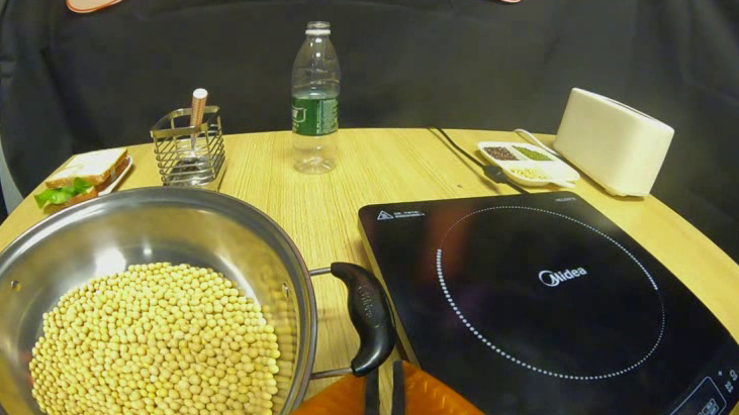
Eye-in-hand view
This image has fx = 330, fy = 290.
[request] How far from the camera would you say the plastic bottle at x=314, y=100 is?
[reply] Approximately 383 millimeters.
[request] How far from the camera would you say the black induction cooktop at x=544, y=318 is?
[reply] Approximately 169 millimeters.
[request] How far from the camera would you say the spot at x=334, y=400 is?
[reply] Approximately 100 millimeters.
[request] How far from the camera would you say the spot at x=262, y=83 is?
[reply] Approximately 603 millimeters.
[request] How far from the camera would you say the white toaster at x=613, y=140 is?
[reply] Approximately 403 millimeters.
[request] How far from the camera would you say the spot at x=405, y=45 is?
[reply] Approximately 605 millimeters.
